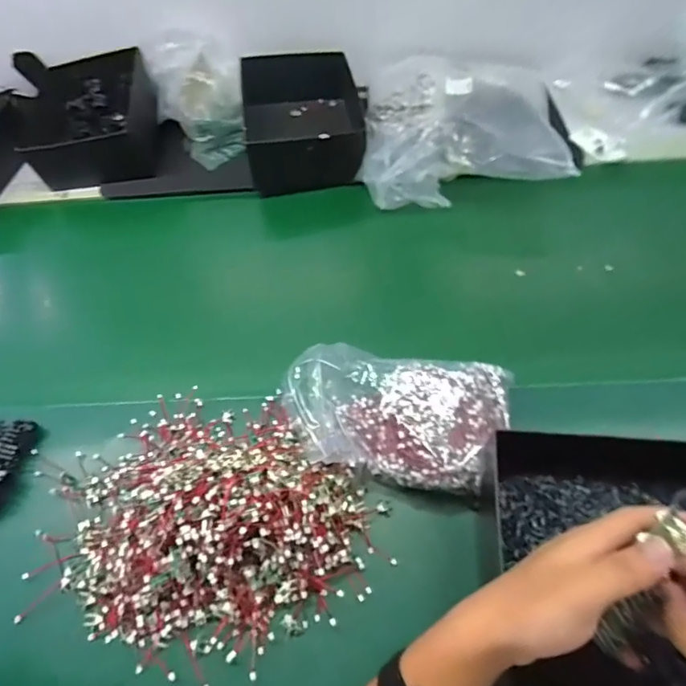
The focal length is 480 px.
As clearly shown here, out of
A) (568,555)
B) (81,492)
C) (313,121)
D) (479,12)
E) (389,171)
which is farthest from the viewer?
(479,12)

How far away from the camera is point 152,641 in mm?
415

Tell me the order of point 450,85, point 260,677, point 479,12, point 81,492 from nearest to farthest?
point 260,677 → point 81,492 → point 450,85 → point 479,12

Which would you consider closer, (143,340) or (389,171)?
(389,171)

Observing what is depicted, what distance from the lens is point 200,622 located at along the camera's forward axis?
1.376 ft

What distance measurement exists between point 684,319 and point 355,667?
2.305ft

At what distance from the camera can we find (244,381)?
3.440ft

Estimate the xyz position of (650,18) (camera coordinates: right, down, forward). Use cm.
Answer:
(57.8, -61.1, 90.6)

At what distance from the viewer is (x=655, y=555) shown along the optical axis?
265 mm

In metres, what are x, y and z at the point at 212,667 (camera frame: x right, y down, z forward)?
(-0.109, 0.271, 0.403)

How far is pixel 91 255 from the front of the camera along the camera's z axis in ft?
3.059

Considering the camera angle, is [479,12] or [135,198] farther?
[479,12]

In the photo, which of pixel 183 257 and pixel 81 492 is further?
pixel 183 257

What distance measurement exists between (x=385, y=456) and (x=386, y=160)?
0.425 m

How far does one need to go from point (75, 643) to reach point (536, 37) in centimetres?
136.4

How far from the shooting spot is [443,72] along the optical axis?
787mm

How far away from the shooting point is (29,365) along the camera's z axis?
3.045 ft

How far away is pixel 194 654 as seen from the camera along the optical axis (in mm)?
408

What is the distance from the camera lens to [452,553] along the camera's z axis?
0.448m

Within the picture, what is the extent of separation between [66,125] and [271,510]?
869 millimetres

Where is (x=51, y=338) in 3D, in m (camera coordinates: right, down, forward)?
(-0.590, -0.009, 0.976)

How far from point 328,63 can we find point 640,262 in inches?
25.17

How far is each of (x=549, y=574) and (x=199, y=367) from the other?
0.869m
